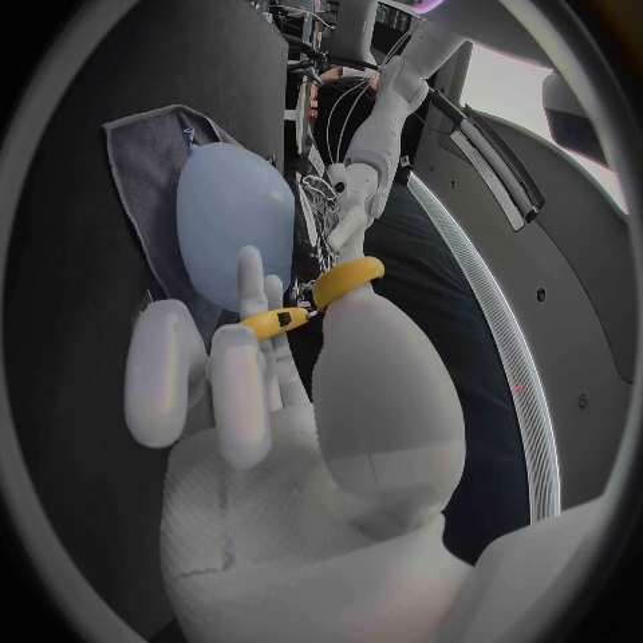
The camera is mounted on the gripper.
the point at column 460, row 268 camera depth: 53.9 inches
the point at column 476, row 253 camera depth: 46.7 inches
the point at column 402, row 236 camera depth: 57.5 inches
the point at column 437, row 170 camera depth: 65.2 inches
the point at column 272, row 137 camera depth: 19.0 inches
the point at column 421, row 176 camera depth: 78.0 inches
